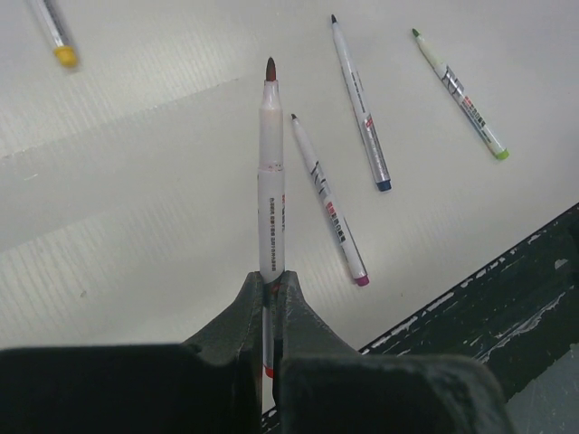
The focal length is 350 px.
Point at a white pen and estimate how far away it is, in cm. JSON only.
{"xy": [338, 221], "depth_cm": 25.1}
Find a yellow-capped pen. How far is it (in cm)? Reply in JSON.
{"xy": [67, 61], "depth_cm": 20.0}
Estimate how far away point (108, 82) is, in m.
0.211
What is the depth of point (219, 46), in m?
0.233
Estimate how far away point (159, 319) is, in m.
0.217
